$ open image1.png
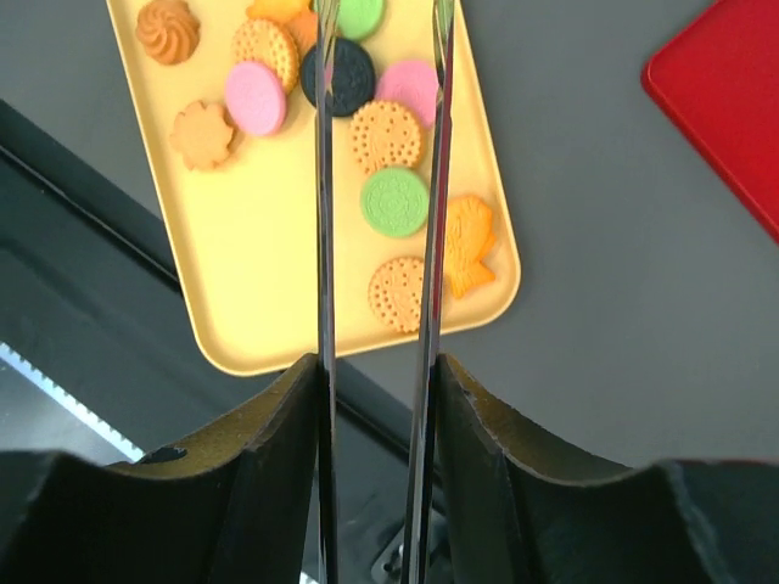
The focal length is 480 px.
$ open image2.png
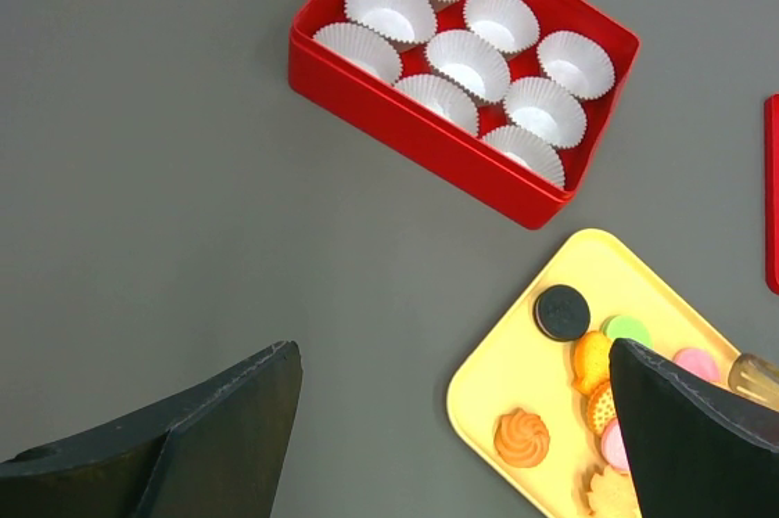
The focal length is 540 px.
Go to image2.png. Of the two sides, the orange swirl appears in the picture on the right.
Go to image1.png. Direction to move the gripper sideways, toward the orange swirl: left.
